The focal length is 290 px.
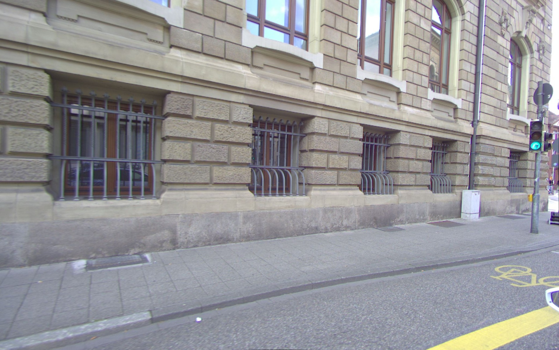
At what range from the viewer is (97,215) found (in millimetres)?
4421

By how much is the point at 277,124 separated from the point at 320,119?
103 centimetres

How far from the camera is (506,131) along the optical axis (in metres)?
11.9

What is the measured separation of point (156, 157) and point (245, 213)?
6.52ft

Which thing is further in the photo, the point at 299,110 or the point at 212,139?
the point at 299,110

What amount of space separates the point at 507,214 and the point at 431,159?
147 inches

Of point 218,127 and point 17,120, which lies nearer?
point 17,120

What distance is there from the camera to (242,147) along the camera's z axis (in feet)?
18.9

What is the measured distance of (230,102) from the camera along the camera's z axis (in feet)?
18.5

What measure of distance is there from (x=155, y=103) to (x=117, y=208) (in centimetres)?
201

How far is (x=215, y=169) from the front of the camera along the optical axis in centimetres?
549

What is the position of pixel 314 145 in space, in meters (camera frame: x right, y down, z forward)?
(0.77, -0.71, 6.76)

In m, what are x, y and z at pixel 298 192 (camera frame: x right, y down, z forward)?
(0.39, 0.36, 6.85)

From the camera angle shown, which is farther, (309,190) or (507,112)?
(507,112)

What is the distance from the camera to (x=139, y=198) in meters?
4.83

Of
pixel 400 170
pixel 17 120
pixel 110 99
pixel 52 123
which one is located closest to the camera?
pixel 17 120

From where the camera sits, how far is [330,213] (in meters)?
6.92

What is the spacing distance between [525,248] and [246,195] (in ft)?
20.3

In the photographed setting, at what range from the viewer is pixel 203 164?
5344 mm

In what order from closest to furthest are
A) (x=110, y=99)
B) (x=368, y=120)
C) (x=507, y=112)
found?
(x=110, y=99) → (x=368, y=120) → (x=507, y=112)

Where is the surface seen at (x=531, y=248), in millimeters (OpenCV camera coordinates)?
(5522, 1504, 6341)

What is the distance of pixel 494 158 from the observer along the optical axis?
11.5 metres

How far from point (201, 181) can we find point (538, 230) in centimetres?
951
